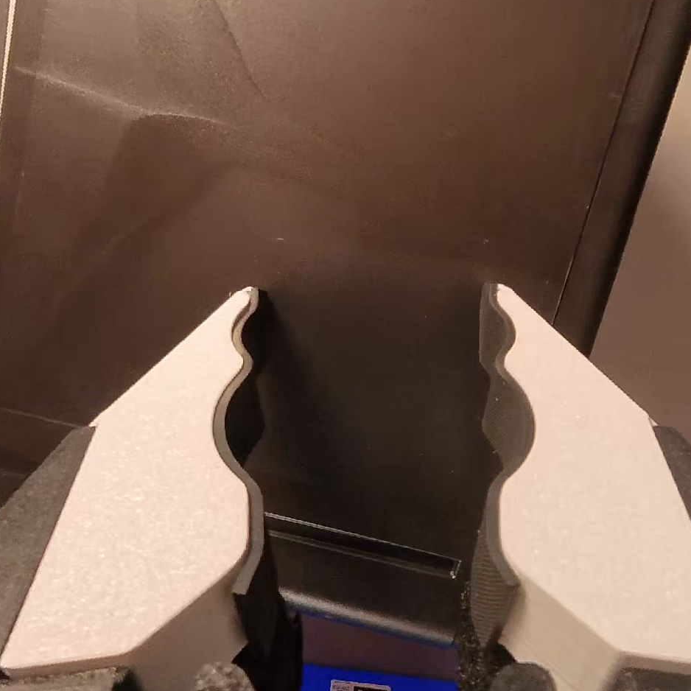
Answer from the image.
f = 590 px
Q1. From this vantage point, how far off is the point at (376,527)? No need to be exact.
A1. 0.16 meters

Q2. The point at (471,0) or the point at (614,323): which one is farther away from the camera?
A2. The point at (614,323)

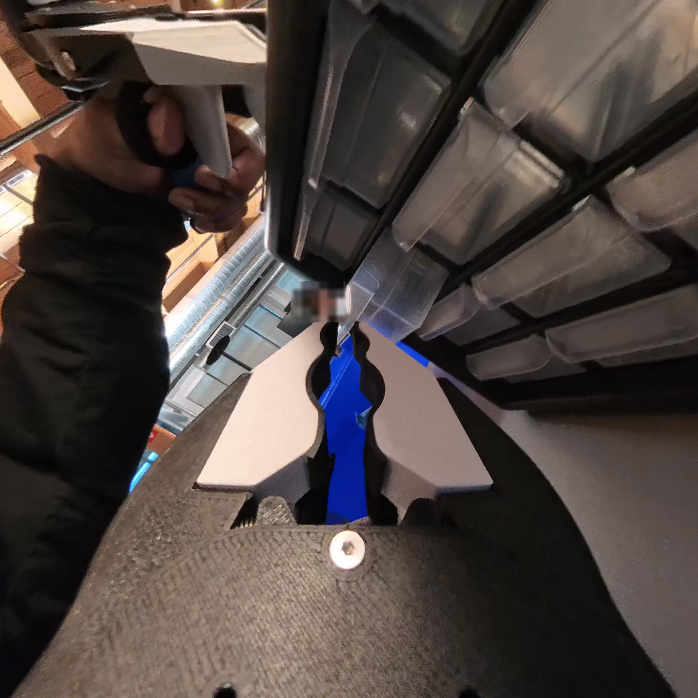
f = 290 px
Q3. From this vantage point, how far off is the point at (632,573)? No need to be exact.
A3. 0.12 meters

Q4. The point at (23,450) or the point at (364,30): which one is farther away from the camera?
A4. The point at (23,450)

